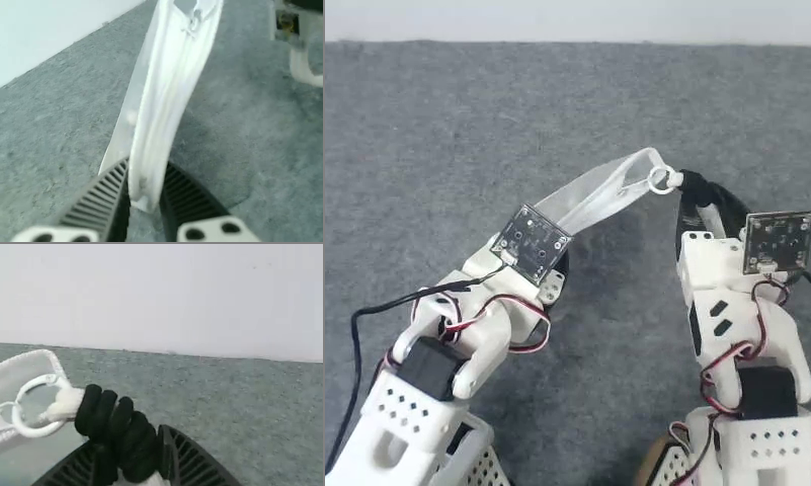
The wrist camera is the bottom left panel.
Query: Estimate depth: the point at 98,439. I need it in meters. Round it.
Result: 0.12
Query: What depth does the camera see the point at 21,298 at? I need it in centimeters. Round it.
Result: 50
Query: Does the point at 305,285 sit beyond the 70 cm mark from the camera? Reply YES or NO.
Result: NO
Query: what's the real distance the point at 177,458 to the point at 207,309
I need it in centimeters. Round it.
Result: 38
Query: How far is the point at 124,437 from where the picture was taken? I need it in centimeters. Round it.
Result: 12
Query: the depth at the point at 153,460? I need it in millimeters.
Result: 123
